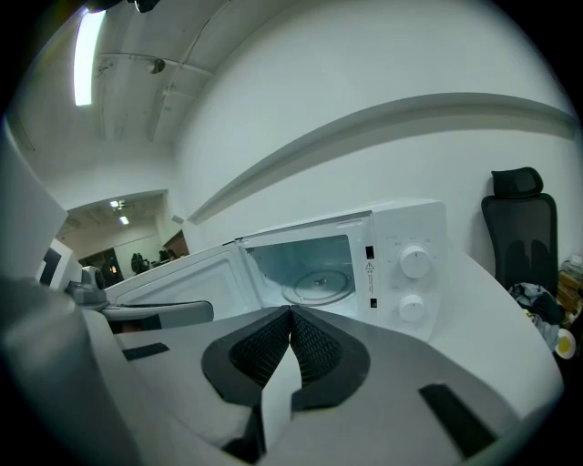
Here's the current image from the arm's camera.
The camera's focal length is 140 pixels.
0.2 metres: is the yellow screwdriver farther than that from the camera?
Not found
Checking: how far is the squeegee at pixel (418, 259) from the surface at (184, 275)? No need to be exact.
Not found
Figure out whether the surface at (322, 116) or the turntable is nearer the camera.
The turntable
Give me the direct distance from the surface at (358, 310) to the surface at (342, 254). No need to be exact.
0.28 metres
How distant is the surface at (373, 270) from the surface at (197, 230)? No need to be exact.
2.65 metres
